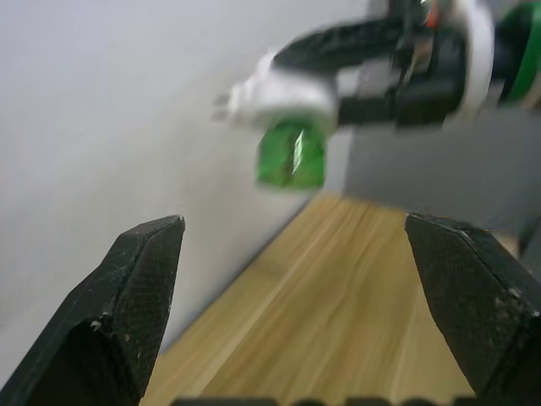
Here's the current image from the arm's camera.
Q1. Give me the depth of the spot at (330, 357). [cm]
A1. 30.5

Q2. In this image, which is closer: the spot at (334, 280) or the spot at (133, 315)?
A2. spot at (133, 315)

Q3. What's the distance to the spot at (117, 363) from the camera position (cm)?
A3. 6.3

